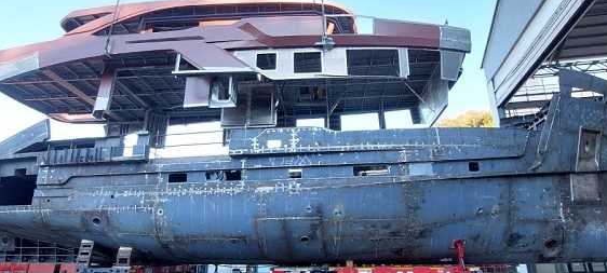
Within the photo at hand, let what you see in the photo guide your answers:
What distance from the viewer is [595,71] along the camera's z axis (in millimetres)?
19865

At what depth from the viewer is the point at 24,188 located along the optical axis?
1361 centimetres

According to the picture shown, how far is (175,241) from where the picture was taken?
10820 millimetres

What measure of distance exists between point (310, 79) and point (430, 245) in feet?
19.9

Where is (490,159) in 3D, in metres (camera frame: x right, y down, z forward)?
(4.91, 0.60, 9.92)

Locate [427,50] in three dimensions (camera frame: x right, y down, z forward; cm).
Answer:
(376, -264, 1151)

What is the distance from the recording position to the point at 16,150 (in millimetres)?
12559

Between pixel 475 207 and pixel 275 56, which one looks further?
pixel 275 56

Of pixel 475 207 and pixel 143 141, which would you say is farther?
pixel 143 141

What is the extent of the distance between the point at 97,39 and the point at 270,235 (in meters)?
8.50

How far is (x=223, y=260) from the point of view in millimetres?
11546

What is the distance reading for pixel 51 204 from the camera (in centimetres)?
1149

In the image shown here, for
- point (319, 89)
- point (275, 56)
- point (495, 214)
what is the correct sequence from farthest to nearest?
1. point (319, 89)
2. point (275, 56)
3. point (495, 214)

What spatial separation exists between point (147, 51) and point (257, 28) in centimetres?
353

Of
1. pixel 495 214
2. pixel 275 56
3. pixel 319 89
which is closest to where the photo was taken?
pixel 495 214

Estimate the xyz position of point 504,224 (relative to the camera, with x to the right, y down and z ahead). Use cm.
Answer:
(517, 228, 972)

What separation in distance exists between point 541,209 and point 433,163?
2.88 metres

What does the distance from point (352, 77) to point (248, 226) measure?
17.1 ft

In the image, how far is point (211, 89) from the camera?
1169cm

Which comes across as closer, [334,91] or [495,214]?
[495,214]

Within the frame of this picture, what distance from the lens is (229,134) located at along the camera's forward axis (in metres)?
12.5

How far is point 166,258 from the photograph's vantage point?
11762mm

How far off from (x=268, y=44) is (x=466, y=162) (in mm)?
6582
